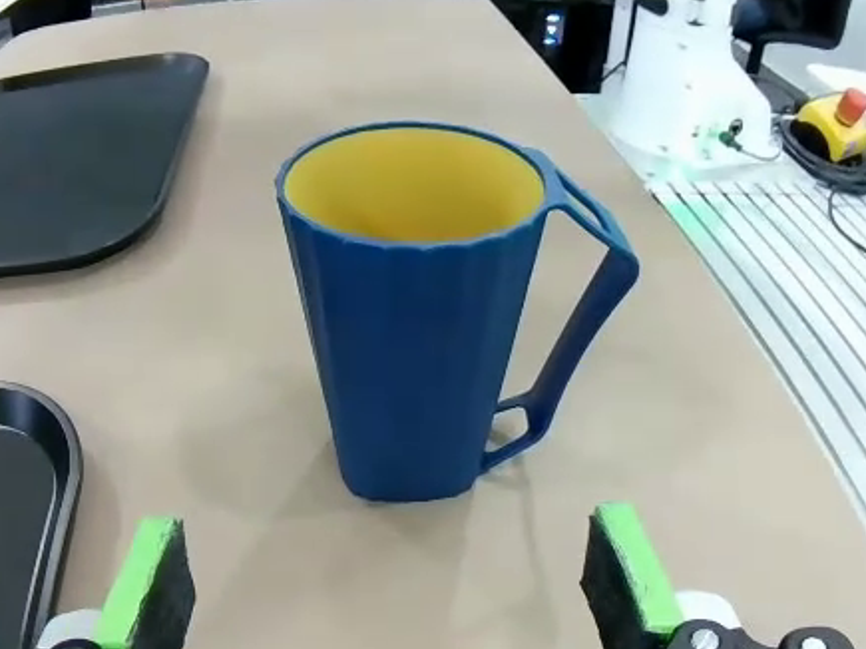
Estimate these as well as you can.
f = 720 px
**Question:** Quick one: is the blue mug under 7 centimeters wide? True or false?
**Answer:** false

